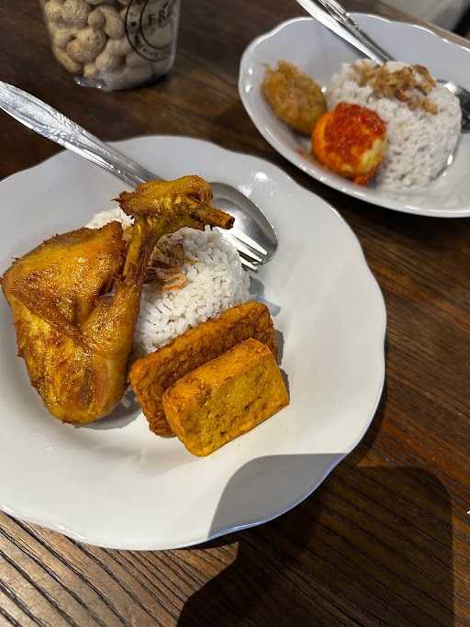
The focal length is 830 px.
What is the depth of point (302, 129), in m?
0.583
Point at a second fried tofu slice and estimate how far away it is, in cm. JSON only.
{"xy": [195, 355], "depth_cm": 43.3}
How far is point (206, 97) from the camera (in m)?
0.616
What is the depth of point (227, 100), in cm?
61.6
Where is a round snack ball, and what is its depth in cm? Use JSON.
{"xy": [294, 96], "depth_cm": 56.9}
